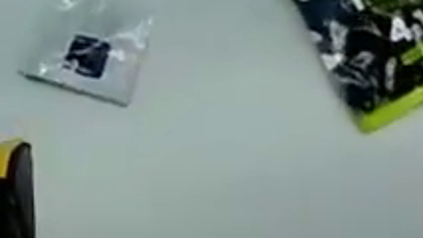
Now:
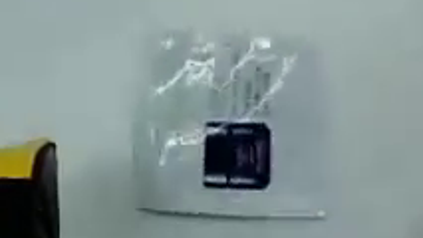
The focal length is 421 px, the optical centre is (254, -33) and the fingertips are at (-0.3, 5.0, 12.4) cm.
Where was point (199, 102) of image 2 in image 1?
[77, 25]
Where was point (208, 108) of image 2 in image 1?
[80, 29]
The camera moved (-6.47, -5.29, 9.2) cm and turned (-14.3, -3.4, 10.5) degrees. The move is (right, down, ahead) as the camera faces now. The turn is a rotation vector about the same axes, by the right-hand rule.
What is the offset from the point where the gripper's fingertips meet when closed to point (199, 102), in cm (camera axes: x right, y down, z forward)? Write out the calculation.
In image 1: (77, 25)
Lens distortion: large, but it has little effect on this depth
Without the rotation = (77, 25) rotated by (14.3, 3.4, -10.5) degrees = (111, -52)
Disparity in y = -52 - 102 = -154 px
Pixels from centre = -52 - (-33) = -19 px
Depth = (focal length × move down - pixels from centre × move ahead) / disparity = (421 × (-5.29) - (-19) × 9.2) / (-154) = (-2227.09 - (-174.8)) / (-154) = -2052.29 / (-154) = 13.3 cm
Right of the camera ≈ -1.8 cm
Down from the camera ≈ 4.5 cm
Offset = (right, down, depth) - fingertips = (-1.8, 4.5, 13.3) - (-0.3, 5.0, 12.4) = (-1.5, -0.5, 0.9) cm
Would the fingertips close on that exact spot? maybe
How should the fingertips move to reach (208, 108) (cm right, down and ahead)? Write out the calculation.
In image 1: (80, 29)
Lens distortion: large, but it has little effect on this depth
Without the rotation = (80, 29) rotated by (14.3, 3.4, -10.5) degrees = (115, -49)
Disparity in y = -49 - 108 = -157 px
Pixels from centre = -49 - (-33) = -16 px
Depth = (focal length × move down - pixels from centre × move ahead) / disparity = (421 × (-5.29) - (-16) × 9.2) / (-157) = (-2227.09 - (-147.2)) / (-157) = -2079.89 / (-157) = 13.2 cm
Right of the camera ≈ -1.5 cm
Down from the camera ≈ 4.6 cm
Offset = (right, down, depth) - fingertips = (-1.5, 4.6, 13.2) - (-0.3, 5.0, 12.4) = (-1.2, -0.4, 0.8) cm
Would the fingertips close on that exact spot? maybe
